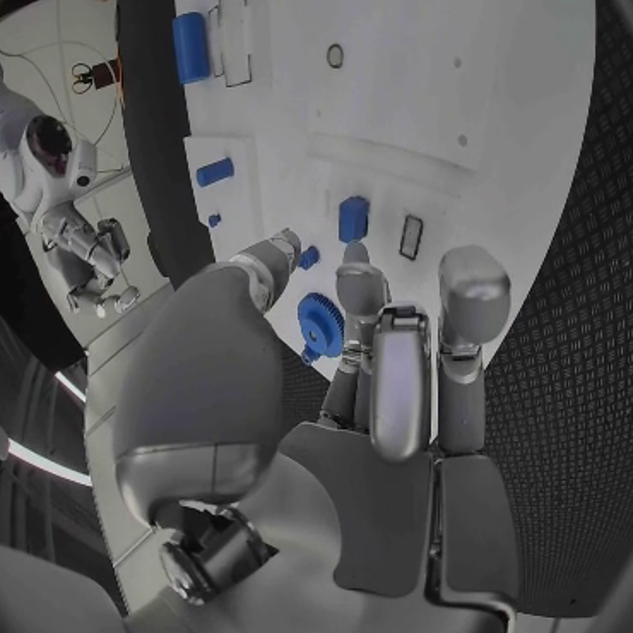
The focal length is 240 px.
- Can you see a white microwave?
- No
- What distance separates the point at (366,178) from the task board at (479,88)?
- 7.7 cm
